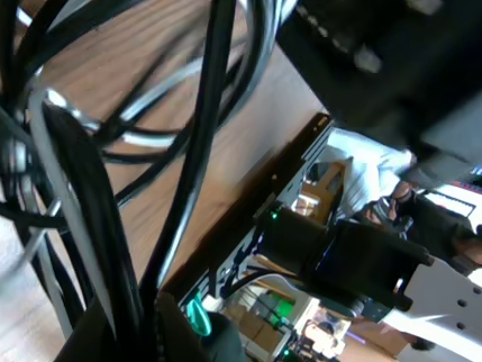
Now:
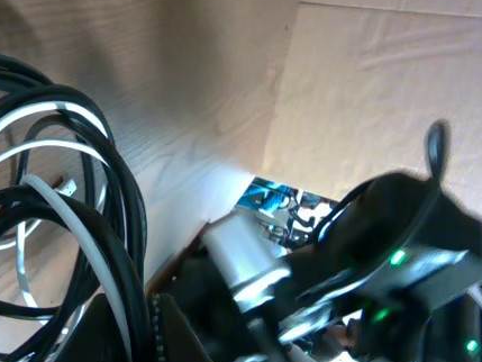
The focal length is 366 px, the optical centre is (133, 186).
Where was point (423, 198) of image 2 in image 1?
moved
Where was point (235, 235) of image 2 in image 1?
moved
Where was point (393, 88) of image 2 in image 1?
out of view
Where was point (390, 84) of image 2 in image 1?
out of view
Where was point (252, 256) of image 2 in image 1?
moved
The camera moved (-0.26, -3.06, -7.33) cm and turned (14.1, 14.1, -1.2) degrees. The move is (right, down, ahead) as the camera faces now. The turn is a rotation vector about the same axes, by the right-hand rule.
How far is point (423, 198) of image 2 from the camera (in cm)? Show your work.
In image 1: it moved, so can't triangulate
Estimated depth ≈ 19.6 cm
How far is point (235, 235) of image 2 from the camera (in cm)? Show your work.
In image 1: it moved, so can't triangulate
Estimated depth ≈ 18.0 cm
